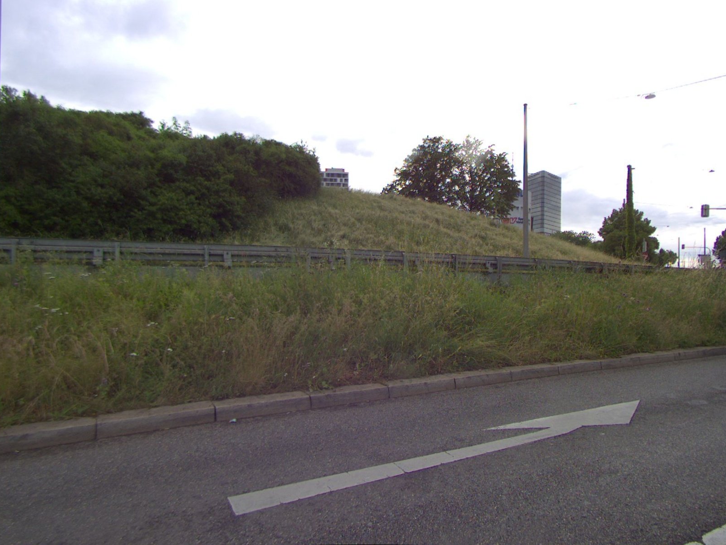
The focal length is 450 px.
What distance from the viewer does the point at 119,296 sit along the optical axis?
6.18 m

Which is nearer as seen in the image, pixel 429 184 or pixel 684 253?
pixel 684 253

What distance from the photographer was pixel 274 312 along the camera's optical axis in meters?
5.92

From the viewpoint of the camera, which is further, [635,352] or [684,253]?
[684,253]

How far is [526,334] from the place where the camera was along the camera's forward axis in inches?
289

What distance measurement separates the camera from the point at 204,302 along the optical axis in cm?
585

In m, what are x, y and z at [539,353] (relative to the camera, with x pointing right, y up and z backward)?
(2.78, -1.22, -7.00)

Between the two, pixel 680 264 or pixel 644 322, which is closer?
pixel 644 322

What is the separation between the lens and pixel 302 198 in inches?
1303

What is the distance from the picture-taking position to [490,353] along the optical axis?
21.6 ft

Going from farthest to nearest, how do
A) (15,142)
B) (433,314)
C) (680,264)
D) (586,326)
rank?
(15,142) → (680,264) → (586,326) → (433,314)

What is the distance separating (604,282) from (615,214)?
71.6 meters

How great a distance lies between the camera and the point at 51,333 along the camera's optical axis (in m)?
5.09

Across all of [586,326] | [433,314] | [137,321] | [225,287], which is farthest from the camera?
[586,326]

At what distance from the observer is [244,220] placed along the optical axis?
25778 mm

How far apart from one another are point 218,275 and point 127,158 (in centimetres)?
1810

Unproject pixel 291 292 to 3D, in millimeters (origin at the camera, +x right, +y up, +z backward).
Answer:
(-1110, -296, -6933)

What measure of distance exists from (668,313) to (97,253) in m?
11.1

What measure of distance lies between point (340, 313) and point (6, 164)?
19.0 m

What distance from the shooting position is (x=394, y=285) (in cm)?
766

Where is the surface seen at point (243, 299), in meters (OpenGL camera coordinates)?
(-1.67, -0.36, -6.31)

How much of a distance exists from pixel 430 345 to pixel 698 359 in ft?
16.9

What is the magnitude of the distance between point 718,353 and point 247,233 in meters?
21.6
